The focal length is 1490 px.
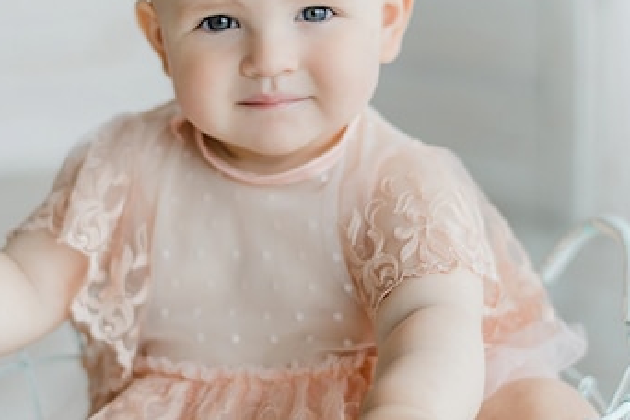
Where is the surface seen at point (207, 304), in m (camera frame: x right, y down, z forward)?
(-0.08, 0.07, 1.11)

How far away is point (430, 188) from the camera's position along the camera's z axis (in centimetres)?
105

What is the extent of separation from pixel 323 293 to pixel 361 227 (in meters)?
0.06

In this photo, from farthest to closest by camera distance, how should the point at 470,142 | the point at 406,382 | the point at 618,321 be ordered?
the point at 470,142 → the point at 618,321 → the point at 406,382

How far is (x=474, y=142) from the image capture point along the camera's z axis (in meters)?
2.04

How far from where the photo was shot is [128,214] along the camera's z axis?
1.14 m

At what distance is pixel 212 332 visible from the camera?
1107mm

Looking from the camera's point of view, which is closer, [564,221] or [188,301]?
[188,301]

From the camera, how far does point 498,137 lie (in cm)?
202

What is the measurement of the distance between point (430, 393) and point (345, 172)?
258mm

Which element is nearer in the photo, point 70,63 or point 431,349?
point 431,349

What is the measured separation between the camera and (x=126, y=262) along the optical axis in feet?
3.68

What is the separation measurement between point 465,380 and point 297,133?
22 centimetres

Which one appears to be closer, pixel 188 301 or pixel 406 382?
pixel 406 382

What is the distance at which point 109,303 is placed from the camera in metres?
1.12

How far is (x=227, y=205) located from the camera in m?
1.10

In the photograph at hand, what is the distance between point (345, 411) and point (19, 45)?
111 centimetres

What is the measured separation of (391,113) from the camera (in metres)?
2.08

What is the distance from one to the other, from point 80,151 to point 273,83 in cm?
23

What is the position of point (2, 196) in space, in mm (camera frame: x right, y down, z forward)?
(-416, -18, 1981)

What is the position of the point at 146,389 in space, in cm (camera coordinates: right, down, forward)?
(-12, 13, 111)

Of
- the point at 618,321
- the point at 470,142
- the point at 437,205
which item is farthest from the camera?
the point at 470,142

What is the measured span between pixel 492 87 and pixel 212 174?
0.95 meters
